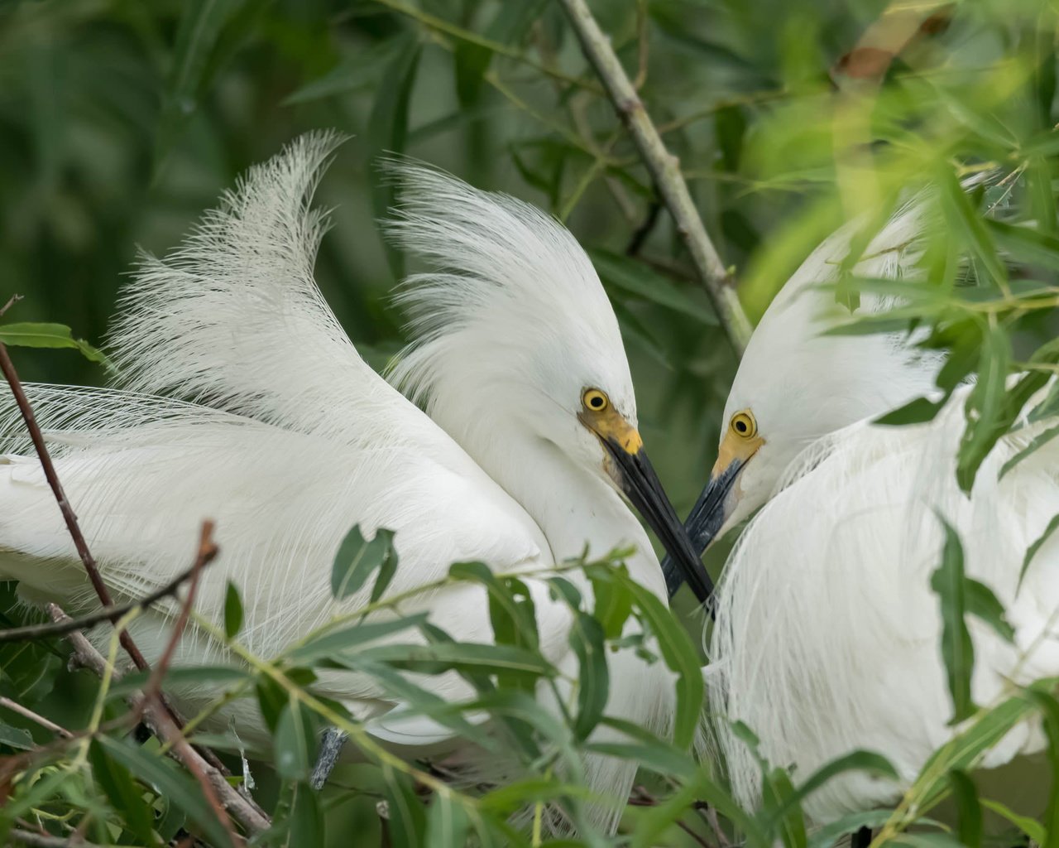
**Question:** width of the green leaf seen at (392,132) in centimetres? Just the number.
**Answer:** 1.9

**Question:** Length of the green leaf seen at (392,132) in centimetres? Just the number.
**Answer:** 11.9

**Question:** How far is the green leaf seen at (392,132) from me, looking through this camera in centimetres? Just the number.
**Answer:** 103.0

